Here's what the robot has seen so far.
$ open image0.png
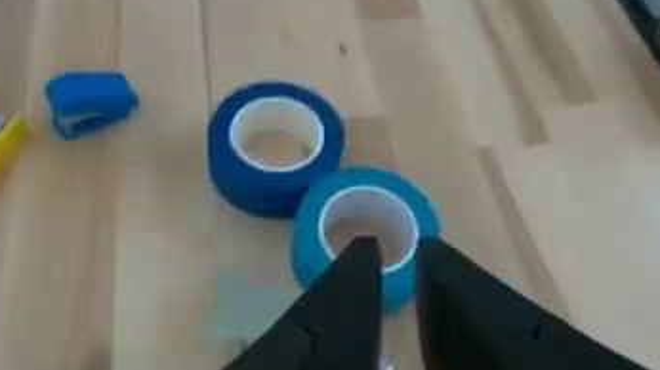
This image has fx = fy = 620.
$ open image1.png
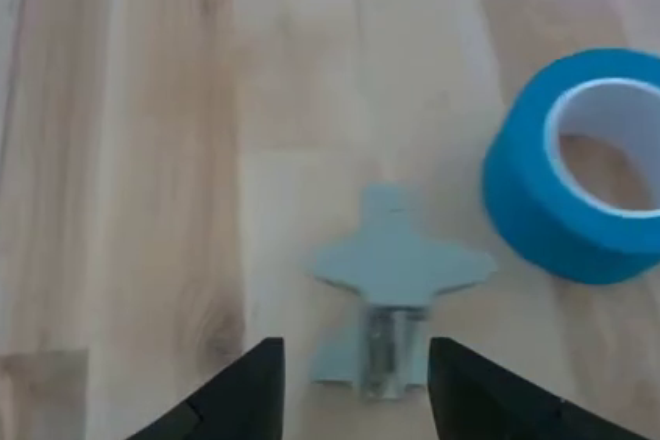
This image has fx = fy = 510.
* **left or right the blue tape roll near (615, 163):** right
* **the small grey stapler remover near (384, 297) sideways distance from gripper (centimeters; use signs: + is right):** 0.4
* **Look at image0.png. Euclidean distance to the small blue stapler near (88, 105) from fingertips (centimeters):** 22.1
